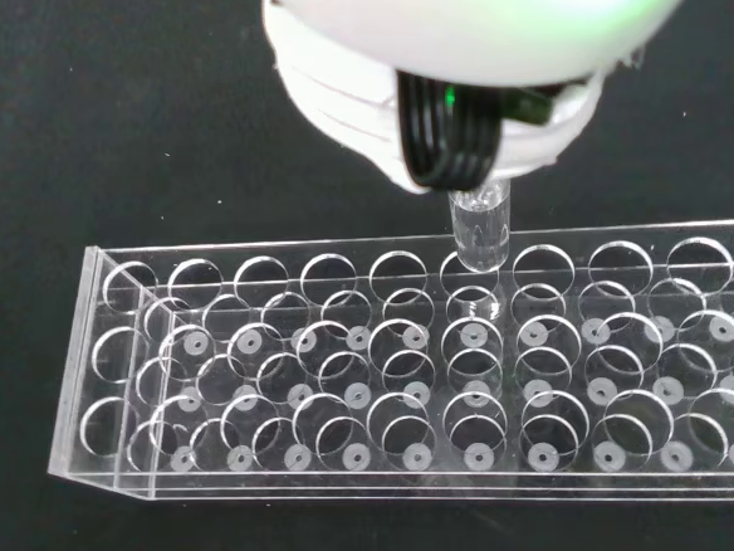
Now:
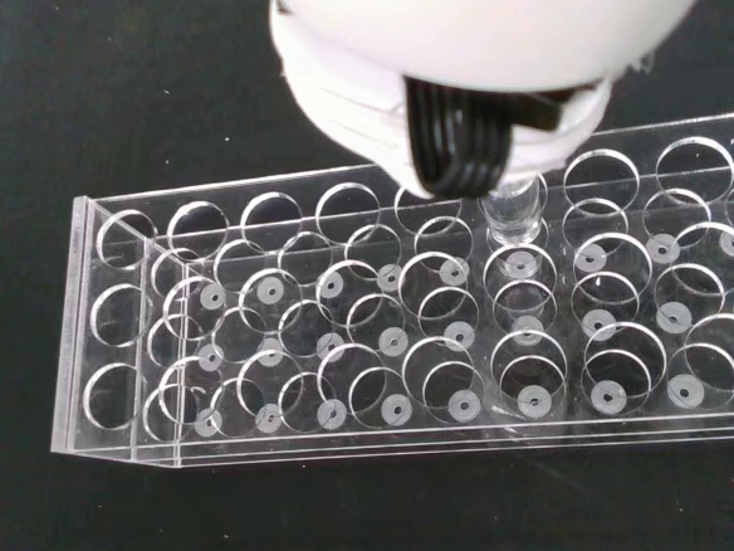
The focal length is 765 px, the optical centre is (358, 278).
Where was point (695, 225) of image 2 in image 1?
[619, 314]
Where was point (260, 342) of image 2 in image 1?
[238, 388]
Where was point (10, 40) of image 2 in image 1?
[24, 95]
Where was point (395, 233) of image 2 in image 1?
[367, 299]
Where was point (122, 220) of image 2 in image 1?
[126, 270]
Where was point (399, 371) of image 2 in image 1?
[362, 421]
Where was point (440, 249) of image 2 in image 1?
[405, 317]
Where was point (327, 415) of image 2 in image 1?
[293, 459]
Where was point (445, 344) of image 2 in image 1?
[404, 400]
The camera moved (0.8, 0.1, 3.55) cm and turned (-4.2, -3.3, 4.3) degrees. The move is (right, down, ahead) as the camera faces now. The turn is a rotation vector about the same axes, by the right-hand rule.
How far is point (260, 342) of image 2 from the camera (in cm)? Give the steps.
Same point in image 1: (238, 388)
Lens distortion: small
Without the rotation = (238, 388) rotated by (4.2, 3.3, -4.3) degrees = (290, 338)
Parallax in x = 290 − 260 = 30 px
Pixels from centre = 290 − 358 = -68 px
Depth = (focal length × move right − pixels from centre × move ahead) / parallax = (765 × 0.8 − (-68) × 3.55) / 30 = (612 − (-241.4)) / 30 = 853.4 / 30 = 28.4 cm
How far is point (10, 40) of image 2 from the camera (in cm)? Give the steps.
Same point in image 1: (24, 95)
Lens distortion: small
Without the rotation = (24, 95) rotated by (4.2, 3.3, -4.3) degrees = (55, 64)
Parallax in x = 55 − 10 = 45 px
Pixels from centre = 55 − 358 = -303 px
Depth = (focal length × move right − pixels from centre × move ahead) / parallax = (765 × 0.8 − (-303) × 3.55) / 45 = (612 − (-1075.65)) / 45 = 1687.65 / 45 = 37.5 cm
